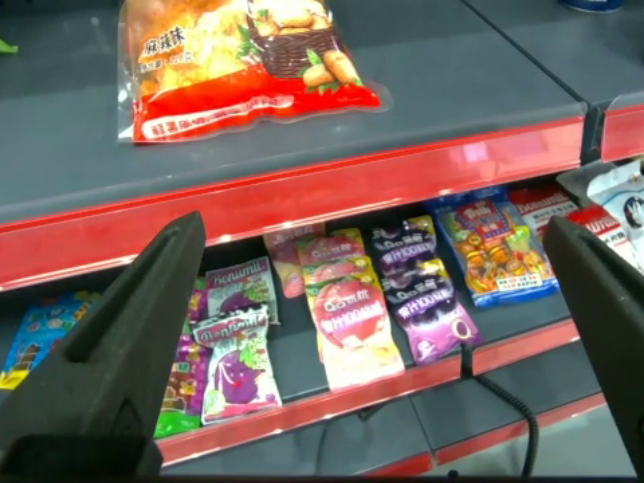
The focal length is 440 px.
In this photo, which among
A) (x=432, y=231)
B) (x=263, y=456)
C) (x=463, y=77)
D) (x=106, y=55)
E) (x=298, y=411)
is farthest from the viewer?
(x=263, y=456)

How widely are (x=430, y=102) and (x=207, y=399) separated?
0.483 m

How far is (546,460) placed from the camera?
1016mm

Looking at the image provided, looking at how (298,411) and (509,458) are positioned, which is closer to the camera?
(298,411)

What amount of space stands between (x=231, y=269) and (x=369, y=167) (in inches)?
19.44

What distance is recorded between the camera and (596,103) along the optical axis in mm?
340

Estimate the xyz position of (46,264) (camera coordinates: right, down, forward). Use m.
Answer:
(-0.173, 0.015, 0.287)

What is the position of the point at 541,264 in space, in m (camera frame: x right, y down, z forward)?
(0.363, 0.040, 0.714)

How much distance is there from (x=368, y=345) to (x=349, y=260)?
0.487ft

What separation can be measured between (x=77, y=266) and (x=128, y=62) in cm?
14.7

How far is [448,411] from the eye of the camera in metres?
0.989

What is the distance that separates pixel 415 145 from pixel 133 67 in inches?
8.07

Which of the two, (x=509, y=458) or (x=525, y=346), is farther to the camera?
(x=509, y=458)

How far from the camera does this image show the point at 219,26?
0.302 metres

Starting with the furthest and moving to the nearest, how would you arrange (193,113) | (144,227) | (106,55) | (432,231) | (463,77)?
(432,231) > (106,55) > (463,77) > (193,113) > (144,227)

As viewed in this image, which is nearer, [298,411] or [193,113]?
[193,113]

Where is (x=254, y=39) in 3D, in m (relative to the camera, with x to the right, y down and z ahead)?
(-0.045, -0.136, 0.304)

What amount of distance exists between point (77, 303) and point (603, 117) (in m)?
0.728

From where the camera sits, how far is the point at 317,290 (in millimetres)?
682

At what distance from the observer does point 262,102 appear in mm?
323

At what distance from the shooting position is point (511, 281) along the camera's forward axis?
0.695 metres

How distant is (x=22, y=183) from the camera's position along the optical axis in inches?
11.54

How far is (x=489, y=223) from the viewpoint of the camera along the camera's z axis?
0.766m
